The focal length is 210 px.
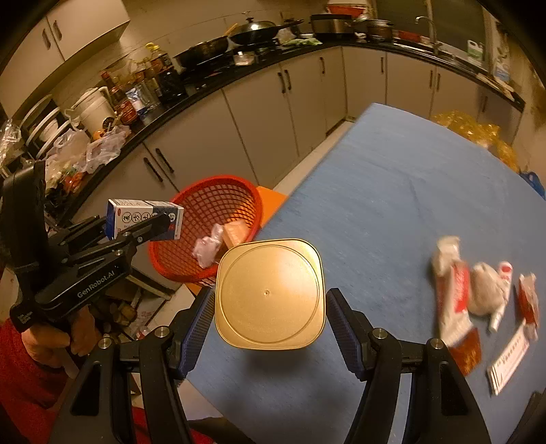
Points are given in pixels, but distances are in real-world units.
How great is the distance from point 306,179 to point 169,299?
107.5 centimetres

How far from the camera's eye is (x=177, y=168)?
29.63 inches

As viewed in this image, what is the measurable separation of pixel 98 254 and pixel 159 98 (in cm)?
89.5

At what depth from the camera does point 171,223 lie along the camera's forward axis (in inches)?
7.60

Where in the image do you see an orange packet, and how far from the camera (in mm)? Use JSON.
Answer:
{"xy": [235, 232], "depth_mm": 406}

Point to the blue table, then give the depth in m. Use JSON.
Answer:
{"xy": [375, 191], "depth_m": 0.280}

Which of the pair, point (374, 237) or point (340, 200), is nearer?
point (374, 237)

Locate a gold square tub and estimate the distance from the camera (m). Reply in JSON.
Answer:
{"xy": [270, 294], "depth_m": 0.111}

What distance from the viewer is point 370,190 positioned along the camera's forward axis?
28.3 centimetres

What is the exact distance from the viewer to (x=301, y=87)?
3.291ft

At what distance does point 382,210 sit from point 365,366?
250mm

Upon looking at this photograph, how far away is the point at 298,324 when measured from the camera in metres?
0.102

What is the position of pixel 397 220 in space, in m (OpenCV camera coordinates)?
(0.176, -0.021, 0.248)

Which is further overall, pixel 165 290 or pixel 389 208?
pixel 165 290

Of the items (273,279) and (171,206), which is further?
(171,206)

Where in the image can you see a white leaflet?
(508, 362)

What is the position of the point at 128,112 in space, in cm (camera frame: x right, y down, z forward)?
(-55.2, -48.2, 58.1)

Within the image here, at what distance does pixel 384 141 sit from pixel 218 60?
0.969 metres

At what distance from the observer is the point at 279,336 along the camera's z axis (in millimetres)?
100

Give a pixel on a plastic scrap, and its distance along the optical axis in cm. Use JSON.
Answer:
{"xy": [206, 248], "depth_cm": 41.1}

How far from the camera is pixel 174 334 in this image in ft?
0.245

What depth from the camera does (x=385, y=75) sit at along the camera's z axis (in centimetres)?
99.6

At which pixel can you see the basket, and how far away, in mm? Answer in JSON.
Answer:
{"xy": [212, 208], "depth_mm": 417}
